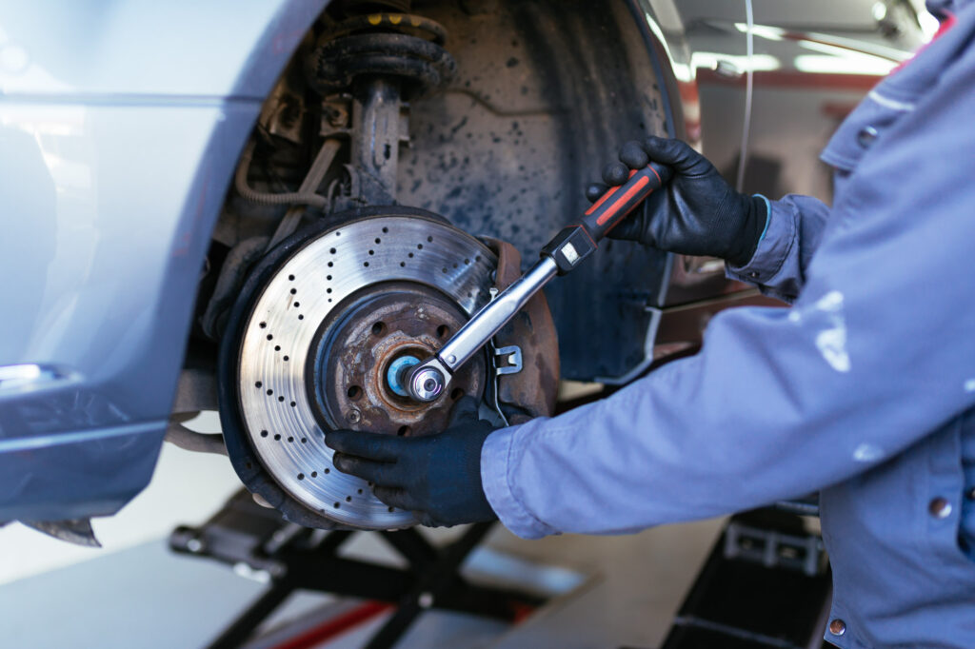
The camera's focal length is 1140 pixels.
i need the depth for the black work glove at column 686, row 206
about 115.5 centimeters
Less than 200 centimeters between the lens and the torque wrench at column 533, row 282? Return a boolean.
true
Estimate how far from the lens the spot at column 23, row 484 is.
about 87.2 centimeters
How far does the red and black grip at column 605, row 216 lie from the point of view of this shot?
about 107.6 centimeters
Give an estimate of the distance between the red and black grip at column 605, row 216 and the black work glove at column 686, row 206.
about 12.2 centimeters
